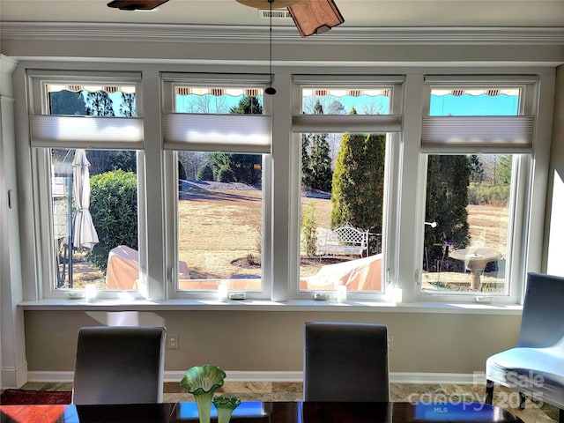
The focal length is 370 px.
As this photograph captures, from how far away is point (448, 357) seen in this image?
289 centimetres

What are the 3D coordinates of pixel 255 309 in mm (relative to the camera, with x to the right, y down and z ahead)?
(-208, 762, 2844)

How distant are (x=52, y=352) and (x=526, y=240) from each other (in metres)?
3.79

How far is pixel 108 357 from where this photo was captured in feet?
5.37

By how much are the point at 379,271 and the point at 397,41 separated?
1733mm

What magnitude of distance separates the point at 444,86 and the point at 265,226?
1746 millimetres

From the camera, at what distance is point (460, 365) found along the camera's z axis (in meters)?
2.89

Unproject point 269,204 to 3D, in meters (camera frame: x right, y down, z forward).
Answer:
(-0.10, -0.06, 2.89)

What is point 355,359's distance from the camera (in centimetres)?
168

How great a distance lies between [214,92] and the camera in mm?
2840

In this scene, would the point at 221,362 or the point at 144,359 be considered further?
the point at 221,362

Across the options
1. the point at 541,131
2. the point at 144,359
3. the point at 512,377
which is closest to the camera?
the point at 144,359

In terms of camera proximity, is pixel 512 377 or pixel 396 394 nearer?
pixel 512 377

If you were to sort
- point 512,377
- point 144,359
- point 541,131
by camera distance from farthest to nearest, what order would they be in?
point 541,131, point 512,377, point 144,359

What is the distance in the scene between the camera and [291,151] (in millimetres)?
2814

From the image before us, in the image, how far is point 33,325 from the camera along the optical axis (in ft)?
9.32

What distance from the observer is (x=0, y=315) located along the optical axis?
2707 millimetres

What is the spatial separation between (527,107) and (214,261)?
2708mm

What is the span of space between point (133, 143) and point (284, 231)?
133 cm

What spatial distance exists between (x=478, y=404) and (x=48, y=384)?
2.96m

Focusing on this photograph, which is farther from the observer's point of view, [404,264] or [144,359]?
[404,264]

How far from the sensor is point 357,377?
166 centimetres

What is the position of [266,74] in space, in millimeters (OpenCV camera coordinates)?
(-116, -1033, 2766)
